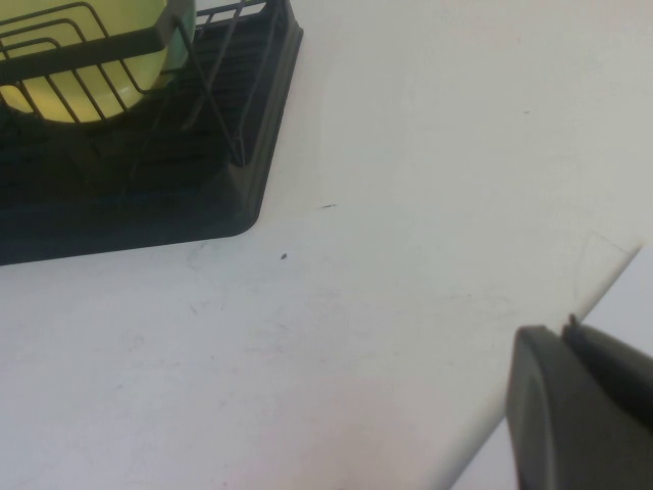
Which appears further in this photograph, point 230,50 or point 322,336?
point 230,50

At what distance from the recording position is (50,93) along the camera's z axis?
0.397 metres

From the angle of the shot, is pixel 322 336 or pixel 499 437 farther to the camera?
pixel 322 336

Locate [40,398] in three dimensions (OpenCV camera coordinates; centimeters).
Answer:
(-14.0, 7.4, 31.3)

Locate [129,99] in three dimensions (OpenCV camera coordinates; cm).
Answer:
(-12.6, -10.2, 41.4)

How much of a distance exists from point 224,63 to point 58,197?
7.27 inches

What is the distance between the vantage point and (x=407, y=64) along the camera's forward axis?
0.468 meters

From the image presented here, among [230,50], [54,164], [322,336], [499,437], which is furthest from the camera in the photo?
[230,50]

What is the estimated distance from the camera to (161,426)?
0.280 m

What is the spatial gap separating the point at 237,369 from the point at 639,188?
0.744 ft

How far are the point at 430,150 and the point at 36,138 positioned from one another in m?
0.277

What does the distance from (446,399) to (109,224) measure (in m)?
0.226

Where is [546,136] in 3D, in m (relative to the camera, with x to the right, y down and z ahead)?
(0.137, -0.070, 0.374)

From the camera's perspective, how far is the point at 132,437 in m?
0.279

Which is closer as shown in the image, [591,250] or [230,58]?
[591,250]

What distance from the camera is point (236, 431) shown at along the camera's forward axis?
0.268 meters

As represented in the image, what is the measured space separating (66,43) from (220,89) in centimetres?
10.8

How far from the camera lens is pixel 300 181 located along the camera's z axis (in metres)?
0.395

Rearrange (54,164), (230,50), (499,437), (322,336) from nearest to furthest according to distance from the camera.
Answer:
1. (499,437)
2. (322,336)
3. (54,164)
4. (230,50)

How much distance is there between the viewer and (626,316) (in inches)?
10.37

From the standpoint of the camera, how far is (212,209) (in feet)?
1.170

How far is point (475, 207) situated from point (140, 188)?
0.635 feet

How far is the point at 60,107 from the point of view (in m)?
0.408
